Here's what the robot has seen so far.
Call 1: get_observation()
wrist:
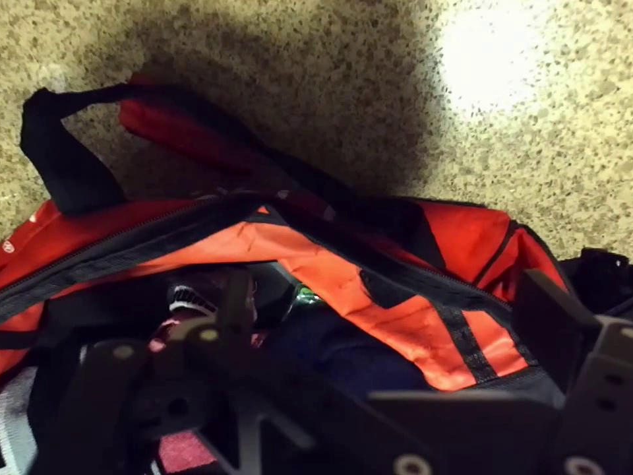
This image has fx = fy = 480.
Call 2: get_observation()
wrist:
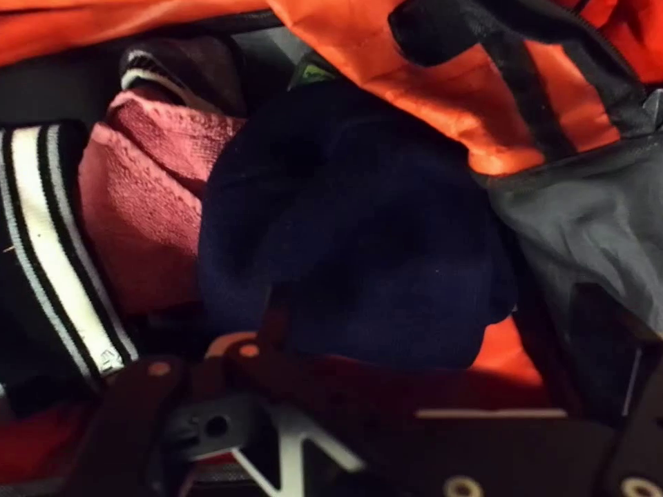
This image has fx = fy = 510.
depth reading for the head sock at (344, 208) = 246 mm
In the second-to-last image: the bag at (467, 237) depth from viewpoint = 323 mm
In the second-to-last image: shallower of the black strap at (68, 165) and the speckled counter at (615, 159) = the black strap
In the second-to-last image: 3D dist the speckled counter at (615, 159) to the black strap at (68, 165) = 357 mm
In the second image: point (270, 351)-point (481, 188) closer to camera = point (270, 351)
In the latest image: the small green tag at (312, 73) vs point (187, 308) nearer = the small green tag at (312, 73)
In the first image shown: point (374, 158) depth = 359 mm
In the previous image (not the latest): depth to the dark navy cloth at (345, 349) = 325 mm
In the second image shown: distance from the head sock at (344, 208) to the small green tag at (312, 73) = 88 mm
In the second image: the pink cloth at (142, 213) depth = 281 mm
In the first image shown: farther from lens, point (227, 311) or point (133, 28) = point (133, 28)
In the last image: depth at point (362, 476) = 77 mm
